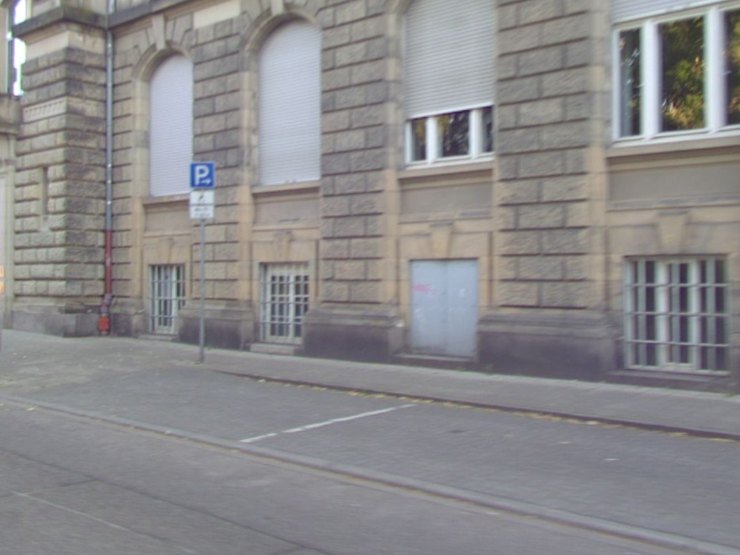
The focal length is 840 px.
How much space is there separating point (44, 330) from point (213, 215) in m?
6.40

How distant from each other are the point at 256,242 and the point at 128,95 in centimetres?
499

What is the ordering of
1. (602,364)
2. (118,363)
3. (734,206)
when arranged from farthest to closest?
(118,363), (602,364), (734,206)

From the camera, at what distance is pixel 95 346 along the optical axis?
16.8 metres

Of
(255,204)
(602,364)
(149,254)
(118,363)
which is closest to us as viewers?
(602,364)

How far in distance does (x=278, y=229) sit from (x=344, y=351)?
2759 millimetres

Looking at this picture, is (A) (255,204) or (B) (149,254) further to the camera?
(B) (149,254)

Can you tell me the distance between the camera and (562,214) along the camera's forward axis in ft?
36.5

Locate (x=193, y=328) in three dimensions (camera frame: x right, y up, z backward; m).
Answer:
(-3.39, -0.95, -16.10)

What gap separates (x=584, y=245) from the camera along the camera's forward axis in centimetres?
1096

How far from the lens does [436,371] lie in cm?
1232

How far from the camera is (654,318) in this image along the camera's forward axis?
10543 mm

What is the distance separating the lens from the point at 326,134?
13947 millimetres

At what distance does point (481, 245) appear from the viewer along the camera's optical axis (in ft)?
39.9

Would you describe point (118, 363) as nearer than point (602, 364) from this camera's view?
No

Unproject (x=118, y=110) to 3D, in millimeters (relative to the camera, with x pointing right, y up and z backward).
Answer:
(-5427, 3497, -17973)

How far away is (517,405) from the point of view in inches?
374

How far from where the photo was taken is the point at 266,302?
15406 millimetres

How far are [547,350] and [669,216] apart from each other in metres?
2.28

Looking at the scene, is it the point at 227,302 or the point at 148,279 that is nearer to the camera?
the point at 227,302

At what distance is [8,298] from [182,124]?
229 inches

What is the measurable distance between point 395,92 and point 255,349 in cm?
514

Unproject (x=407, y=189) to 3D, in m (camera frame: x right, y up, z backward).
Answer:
(0.58, 1.34, -13.18)
